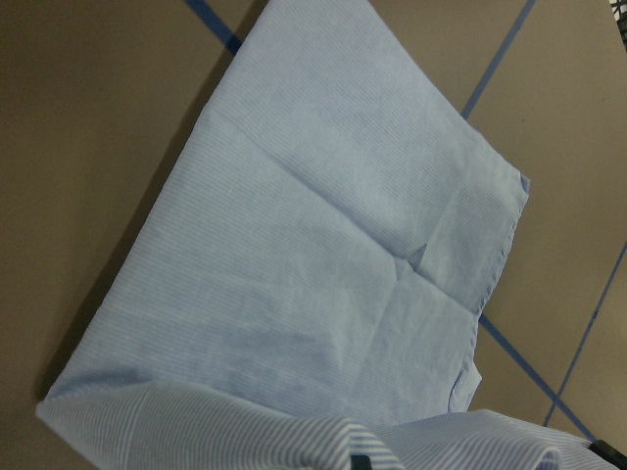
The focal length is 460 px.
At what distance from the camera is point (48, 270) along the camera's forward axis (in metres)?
0.240

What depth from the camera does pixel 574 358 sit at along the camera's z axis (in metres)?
0.613

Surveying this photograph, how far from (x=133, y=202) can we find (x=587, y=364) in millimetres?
647

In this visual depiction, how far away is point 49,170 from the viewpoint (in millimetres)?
234

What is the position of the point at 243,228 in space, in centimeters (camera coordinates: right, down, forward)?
(-4.7, -0.6, 30.4)

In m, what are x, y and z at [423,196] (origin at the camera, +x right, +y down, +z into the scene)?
(0.093, -0.035, 0.388)

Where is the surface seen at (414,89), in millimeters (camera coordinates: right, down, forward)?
(82, -121, 371)

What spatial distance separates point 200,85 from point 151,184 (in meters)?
0.066

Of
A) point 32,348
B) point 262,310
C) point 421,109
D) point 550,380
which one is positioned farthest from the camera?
point 550,380

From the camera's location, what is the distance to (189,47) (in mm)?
266

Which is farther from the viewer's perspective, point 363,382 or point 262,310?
point 363,382

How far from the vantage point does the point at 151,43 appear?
0.833ft

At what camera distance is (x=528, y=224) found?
49.4cm

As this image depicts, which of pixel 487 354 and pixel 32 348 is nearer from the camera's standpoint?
pixel 32 348

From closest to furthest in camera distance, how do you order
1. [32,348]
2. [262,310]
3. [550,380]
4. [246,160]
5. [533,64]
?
1. [32,348]
2. [246,160]
3. [262,310]
4. [533,64]
5. [550,380]

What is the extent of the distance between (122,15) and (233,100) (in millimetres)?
75

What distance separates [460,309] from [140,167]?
0.314 meters

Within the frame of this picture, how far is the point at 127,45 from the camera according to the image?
247 mm

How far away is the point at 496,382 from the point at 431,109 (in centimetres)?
31.1

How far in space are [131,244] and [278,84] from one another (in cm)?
13.8

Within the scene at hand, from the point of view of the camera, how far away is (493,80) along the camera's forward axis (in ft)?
1.407

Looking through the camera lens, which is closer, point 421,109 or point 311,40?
point 311,40

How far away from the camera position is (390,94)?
35.6 centimetres
